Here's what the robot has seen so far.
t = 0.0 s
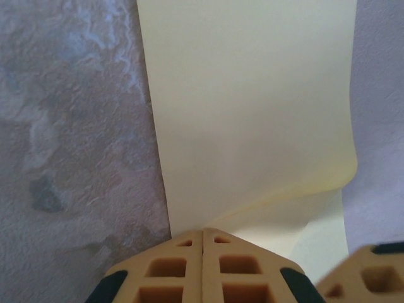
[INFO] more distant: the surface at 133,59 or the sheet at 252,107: The sheet at 252,107.
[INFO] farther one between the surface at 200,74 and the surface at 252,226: The surface at 252,226.
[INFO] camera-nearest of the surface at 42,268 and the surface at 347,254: The surface at 42,268.
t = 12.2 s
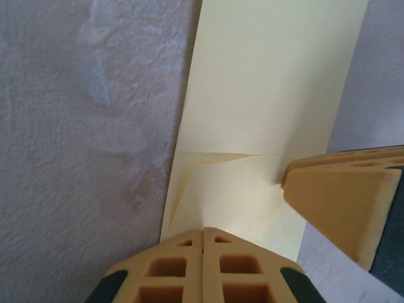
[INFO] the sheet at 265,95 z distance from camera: 9.5 cm.
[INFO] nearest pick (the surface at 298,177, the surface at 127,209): The surface at 127,209.
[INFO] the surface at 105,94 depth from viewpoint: 6.0 cm.
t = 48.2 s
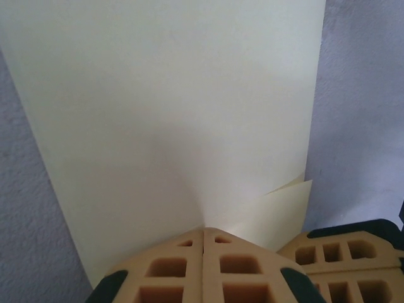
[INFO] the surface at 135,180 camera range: 7.1 cm.
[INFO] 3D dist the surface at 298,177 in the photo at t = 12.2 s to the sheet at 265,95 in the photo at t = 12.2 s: 3.7 cm.
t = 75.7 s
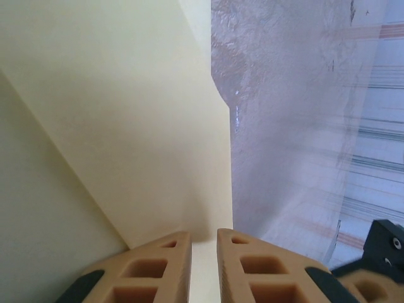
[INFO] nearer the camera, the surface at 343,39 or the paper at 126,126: The paper at 126,126.
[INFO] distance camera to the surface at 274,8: 12.1 cm.
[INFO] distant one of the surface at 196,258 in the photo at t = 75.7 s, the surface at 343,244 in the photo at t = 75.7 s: The surface at 343,244 in the photo at t = 75.7 s.
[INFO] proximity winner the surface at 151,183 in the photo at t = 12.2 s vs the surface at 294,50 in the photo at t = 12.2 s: The surface at 151,183 in the photo at t = 12.2 s.
